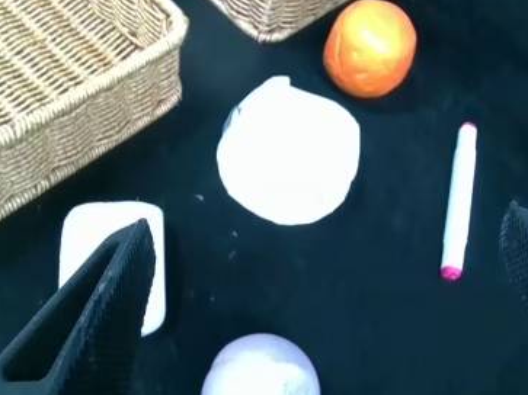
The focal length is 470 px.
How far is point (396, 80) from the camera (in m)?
0.383
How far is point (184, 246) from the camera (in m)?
0.318
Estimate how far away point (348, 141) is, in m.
0.345
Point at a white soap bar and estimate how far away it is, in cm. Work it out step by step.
Position in the image: (290, 141)
Endpoints: (226, 122), (350, 186)
Span in the image = √((350 − 226)² + (186 − 122)²) = 140 px
Real span ≈ 10.0 cm
Distance = focal length × real span ÷ span in the image = 470 × 10.0 ÷ 140 = 33.6 cm
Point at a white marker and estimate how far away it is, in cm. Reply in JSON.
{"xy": [464, 156], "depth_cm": 39.8}
